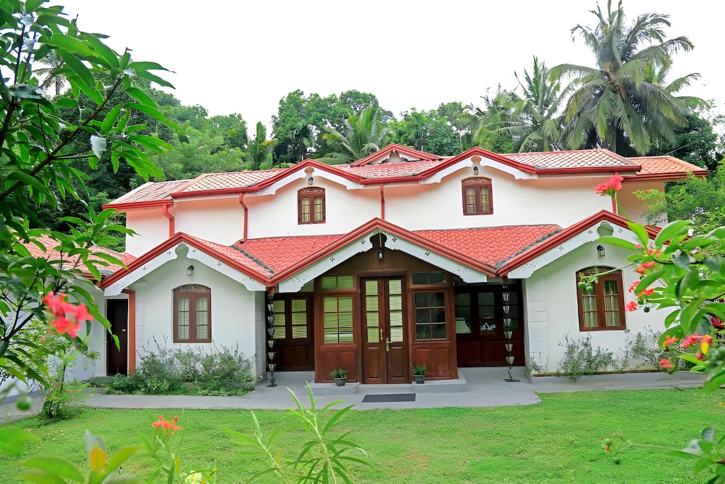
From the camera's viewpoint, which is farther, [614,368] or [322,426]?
[614,368]

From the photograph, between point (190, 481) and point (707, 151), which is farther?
point (707, 151)

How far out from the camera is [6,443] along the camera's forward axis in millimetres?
1101

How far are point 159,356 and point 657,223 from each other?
1550cm

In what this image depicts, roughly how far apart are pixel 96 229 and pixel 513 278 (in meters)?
11.7

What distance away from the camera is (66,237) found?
251 cm

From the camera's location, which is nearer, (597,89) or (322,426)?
(322,426)

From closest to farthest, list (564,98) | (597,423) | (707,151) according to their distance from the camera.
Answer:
(597,423) < (707,151) < (564,98)

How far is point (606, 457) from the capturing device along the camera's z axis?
6.84 metres

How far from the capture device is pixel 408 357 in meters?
12.9

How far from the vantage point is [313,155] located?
126 ft

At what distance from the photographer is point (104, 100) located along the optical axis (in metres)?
2.40

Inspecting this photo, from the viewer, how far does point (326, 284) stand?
13.1 metres

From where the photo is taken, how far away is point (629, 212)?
16.3 metres

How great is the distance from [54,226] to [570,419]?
27176 mm

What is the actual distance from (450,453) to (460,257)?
5503mm

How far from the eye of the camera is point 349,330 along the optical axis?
510 inches

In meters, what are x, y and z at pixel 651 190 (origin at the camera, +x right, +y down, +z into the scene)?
(8.76, -1.56, 15.23)

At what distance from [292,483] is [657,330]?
40.8 feet

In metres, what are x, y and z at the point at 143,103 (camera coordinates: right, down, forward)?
(-1.05, -0.67, 2.42)

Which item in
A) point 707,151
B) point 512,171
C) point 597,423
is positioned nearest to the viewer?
point 597,423

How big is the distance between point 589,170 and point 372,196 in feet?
21.6

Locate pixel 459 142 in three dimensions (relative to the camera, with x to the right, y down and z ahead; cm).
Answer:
(767, -784, 3975)
